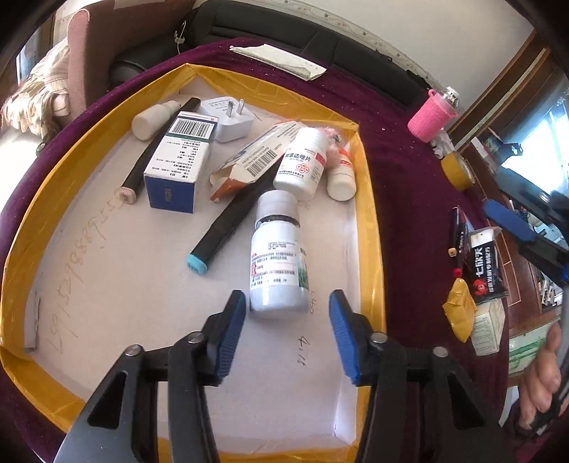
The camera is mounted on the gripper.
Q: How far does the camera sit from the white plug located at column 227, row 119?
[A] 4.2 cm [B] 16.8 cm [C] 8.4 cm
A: [B]
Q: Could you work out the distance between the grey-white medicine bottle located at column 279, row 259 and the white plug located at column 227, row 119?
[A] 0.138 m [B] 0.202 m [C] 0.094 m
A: [A]
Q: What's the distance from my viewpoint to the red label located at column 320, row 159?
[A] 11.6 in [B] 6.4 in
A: [B]
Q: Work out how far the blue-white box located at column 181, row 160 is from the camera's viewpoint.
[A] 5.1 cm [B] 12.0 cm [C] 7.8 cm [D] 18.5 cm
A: [B]
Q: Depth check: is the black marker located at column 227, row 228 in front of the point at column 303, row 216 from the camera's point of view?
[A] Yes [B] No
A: [A]
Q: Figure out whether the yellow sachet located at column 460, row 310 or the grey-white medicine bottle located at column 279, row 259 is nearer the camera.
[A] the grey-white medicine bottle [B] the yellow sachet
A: [A]
